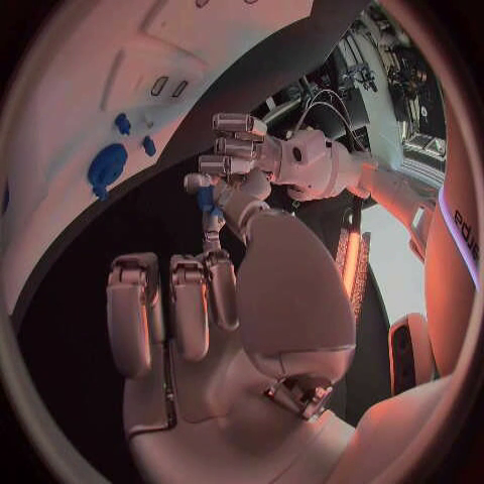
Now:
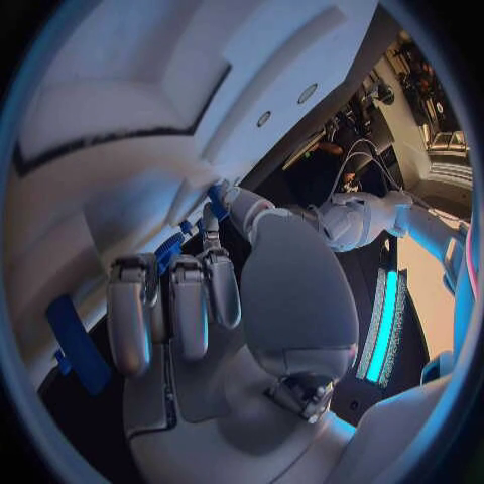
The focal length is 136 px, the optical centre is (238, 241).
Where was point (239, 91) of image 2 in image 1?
out of view
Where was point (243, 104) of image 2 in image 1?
out of view
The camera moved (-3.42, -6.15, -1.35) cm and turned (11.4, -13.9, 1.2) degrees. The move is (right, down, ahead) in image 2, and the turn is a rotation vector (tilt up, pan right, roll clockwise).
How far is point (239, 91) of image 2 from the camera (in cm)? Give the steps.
Same point in image 1: out of view, so can't triangulate
Estimated depth ≈ 5.5 cm
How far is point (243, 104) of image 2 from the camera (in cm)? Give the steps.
Same point in image 1: out of view, so can't triangulate
Estimated depth ≈ 6.1 cm
